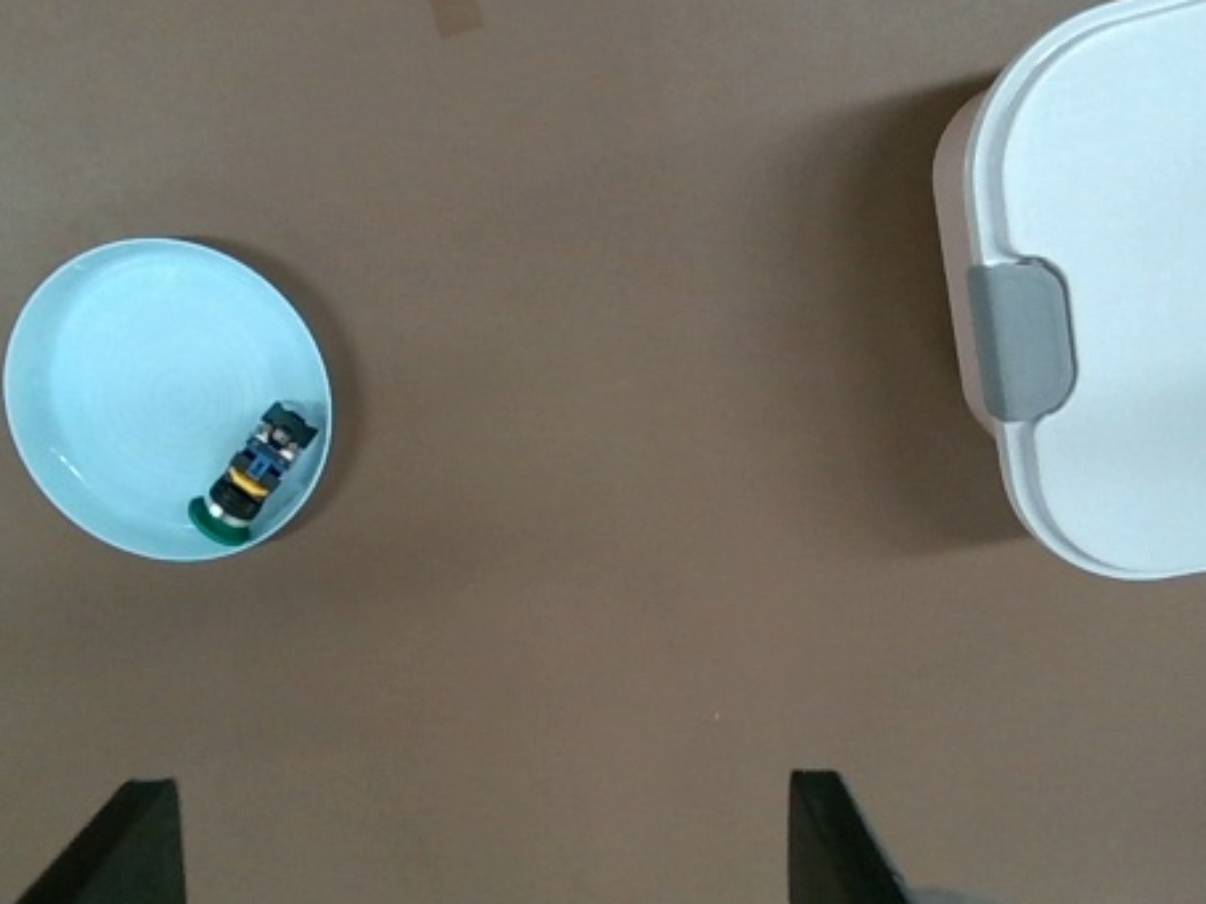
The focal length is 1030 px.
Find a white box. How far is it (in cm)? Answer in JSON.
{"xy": [1188, 287], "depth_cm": 40.2}
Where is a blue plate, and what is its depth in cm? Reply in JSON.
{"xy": [125, 380], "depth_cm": 58.6}
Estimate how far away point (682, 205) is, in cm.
55.2
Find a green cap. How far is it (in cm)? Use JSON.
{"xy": [253, 481], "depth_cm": 55.7}
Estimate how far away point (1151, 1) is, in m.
0.385
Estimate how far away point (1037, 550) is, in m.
0.590
